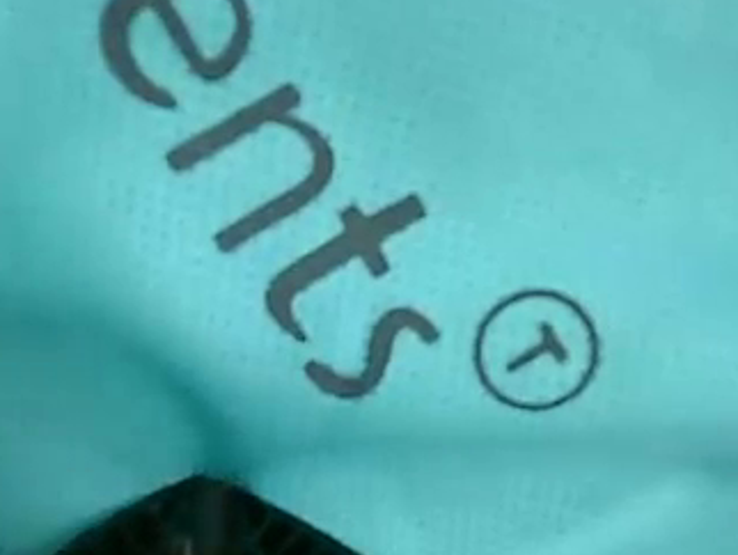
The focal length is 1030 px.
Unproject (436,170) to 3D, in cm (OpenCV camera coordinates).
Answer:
(0.7, -1.1, 10.6)

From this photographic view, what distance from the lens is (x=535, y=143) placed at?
0.106m

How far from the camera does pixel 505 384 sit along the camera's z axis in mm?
114

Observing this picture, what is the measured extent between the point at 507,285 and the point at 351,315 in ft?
0.054

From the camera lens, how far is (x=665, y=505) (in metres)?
0.124

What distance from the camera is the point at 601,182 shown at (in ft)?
0.354

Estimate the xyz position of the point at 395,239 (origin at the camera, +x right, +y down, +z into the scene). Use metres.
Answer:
(0.003, -0.004, 0.108)

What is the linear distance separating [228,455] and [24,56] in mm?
49

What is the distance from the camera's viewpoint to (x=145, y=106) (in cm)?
10.0

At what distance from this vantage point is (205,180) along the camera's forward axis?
0.338 ft

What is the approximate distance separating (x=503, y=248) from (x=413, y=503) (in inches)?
1.32

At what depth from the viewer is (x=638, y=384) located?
115mm

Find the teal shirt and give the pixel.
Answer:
(232, 157)

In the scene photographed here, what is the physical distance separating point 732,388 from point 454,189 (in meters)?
0.038

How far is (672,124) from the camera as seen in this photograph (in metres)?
0.107
